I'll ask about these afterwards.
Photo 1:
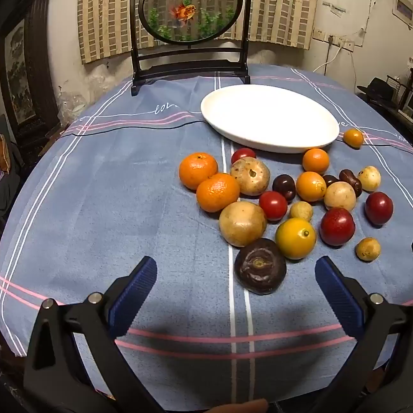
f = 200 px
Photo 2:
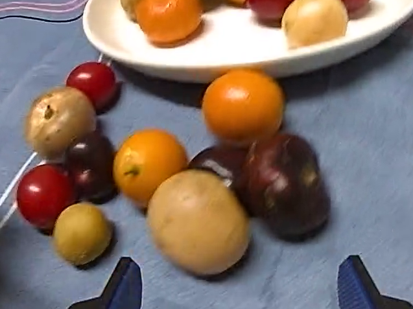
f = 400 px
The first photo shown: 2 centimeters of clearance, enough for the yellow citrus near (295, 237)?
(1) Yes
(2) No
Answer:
(2)
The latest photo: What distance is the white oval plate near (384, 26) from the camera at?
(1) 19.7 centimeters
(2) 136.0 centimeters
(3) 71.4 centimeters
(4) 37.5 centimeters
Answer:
(1)
